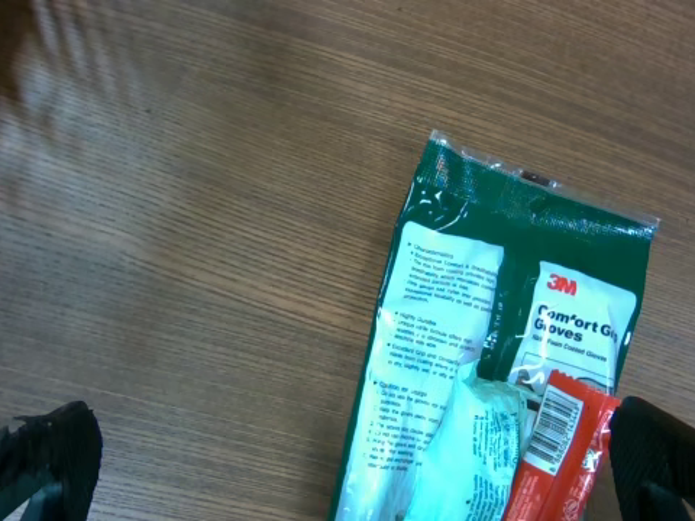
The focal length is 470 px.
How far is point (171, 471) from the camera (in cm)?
21.1
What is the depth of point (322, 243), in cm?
23.3
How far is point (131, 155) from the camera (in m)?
0.223
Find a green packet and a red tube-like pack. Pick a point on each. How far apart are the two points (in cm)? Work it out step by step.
Green packet: at (514, 284), depth ≈ 22.9 cm
Red tube-like pack: at (569, 443), depth ≈ 18.6 cm
Offset in the image plane ≈ 6.2 cm
Depth offset = 22.9 − 18.6 = 4.3 cm
Straight-line distance = √(offset in the image plane² + depth offset²) = √(6.2² + 4.3²) = 7.5 cm
